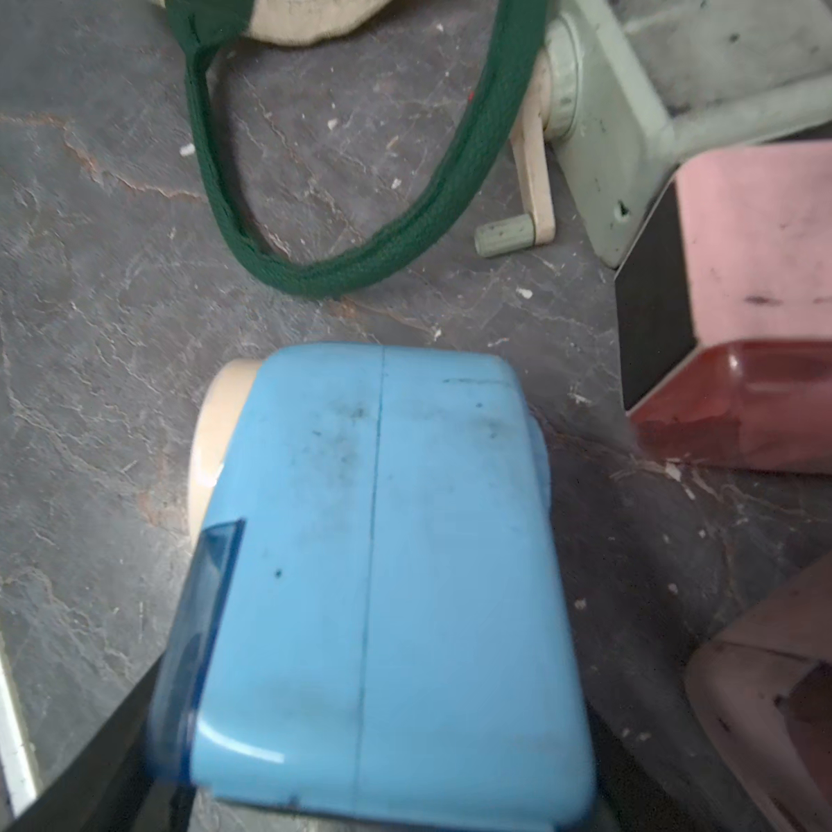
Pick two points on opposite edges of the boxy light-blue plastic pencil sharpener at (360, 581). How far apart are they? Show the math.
Actual span ≈ 5.5 cm
Edge pixels: (192, 565), (564, 601)
Span in pixels = √((564 − 192)² + (601 − 565)²) = 374 px
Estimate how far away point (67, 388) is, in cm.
19.8
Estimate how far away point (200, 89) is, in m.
0.226
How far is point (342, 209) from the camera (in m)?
0.199
